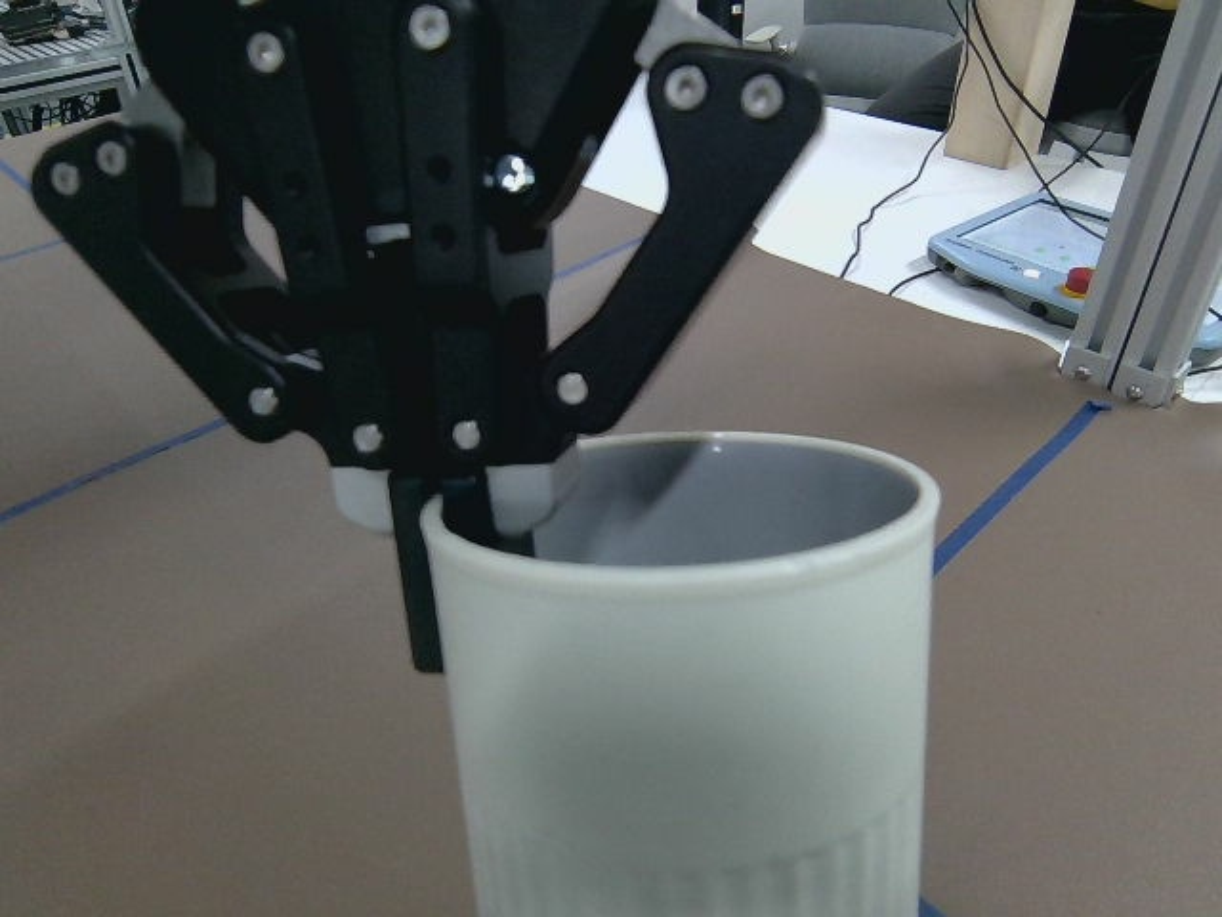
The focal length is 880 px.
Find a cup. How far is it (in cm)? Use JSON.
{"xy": [690, 682], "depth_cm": 13.2}
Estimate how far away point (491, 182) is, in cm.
14.6
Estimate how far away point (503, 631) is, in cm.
14.1
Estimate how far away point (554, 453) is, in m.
0.159
